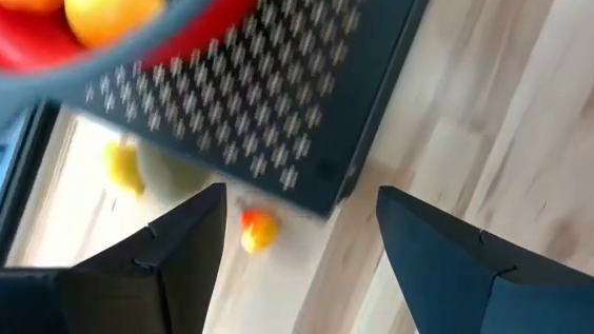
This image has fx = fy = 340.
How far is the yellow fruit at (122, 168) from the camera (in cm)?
32.0
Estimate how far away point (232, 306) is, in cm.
31.0
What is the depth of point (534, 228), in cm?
25.1
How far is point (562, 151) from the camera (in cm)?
24.9
